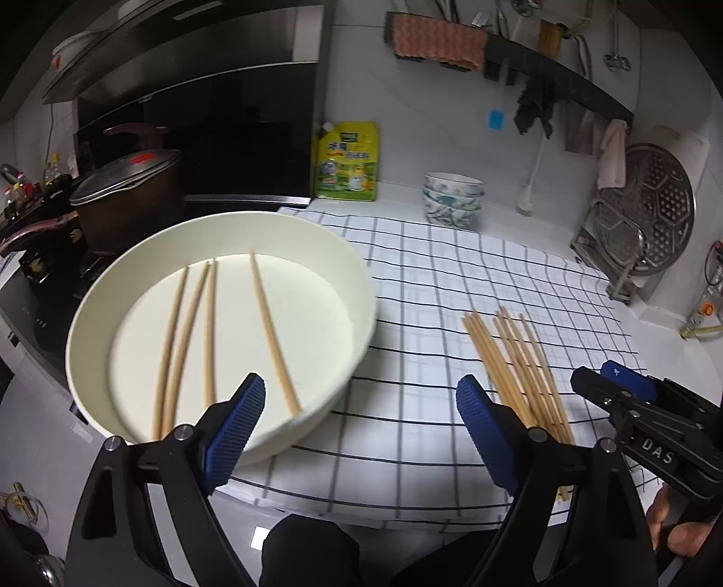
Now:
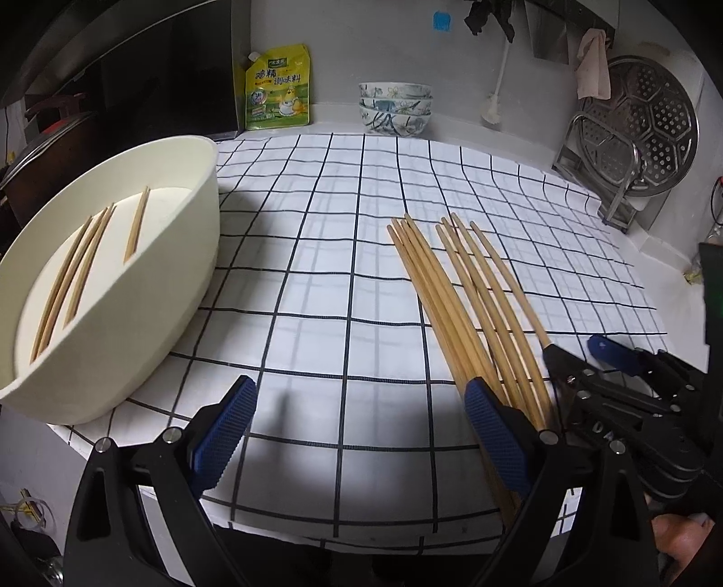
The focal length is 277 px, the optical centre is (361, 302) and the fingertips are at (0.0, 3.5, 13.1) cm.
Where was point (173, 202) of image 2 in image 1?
[289, 275]
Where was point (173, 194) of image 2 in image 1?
[283, 265]
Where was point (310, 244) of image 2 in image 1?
[411, 330]
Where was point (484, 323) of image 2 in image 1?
[526, 388]
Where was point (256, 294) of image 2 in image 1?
[381, 368]
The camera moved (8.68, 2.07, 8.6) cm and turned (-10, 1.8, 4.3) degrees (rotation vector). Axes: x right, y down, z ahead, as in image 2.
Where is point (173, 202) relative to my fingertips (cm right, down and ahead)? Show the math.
Same point in image 1: (289, 275)
Lens distortion: too large to triangulate
Depth ≈ 20.8 cm
Right of the camera ≈ -18.0 cm
Down from the camera ≈ -9.6 cm
From the fingertips = (right, down, depth) − fingertips = (-18.0, -9.6, 20.8) − (0.0, 3.5, 13.1) = (-18.0, -13.1, 7.7) cm
Is that point where the fingertips would close? no
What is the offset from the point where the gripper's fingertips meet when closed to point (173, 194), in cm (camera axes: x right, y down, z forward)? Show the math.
Same point in image 1: (283, 265)
Lens distortion: too large to triangulate
Depth ≈ 21.7 cm
Right of the camera ≈ -19.1 cm
Down from the camera ≈ -11.0 cm
From the fingertips = (right, down, depth) − fingertips = (-19.1, -11.0, 21.7) − (0.0, 3.5, 13.1) = (-19.1, -14.5, 8.6) cm
Is that point where the fingertips would close? no
